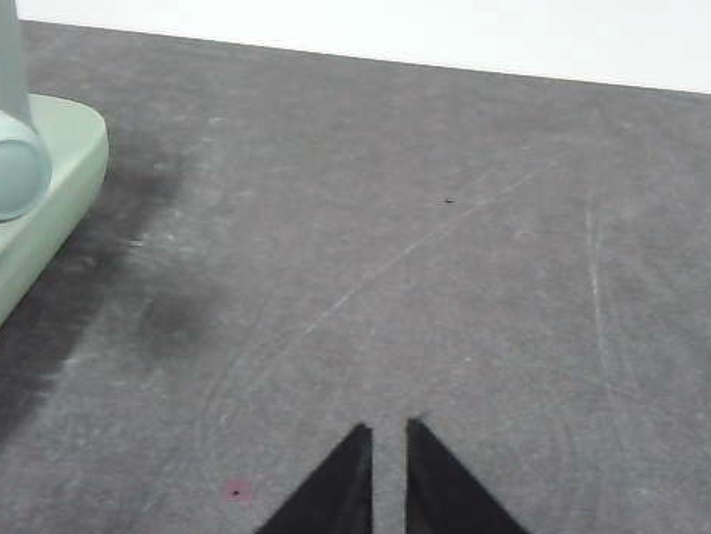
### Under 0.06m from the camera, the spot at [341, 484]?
no

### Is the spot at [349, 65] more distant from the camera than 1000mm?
no

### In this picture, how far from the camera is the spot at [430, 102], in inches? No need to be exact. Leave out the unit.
24

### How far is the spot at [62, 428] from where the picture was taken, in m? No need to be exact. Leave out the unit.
0.26

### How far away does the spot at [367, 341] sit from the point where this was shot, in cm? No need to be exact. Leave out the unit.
32

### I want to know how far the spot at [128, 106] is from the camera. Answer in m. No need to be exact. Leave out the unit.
0.52

